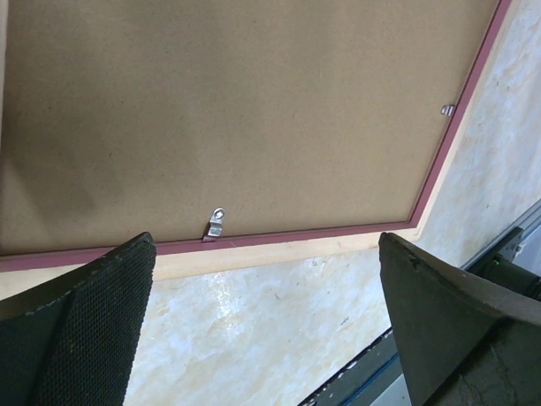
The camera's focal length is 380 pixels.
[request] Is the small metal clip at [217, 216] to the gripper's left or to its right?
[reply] Left, as far as I can tell.
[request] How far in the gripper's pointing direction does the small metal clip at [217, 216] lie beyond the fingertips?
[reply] About 0.045 metres.
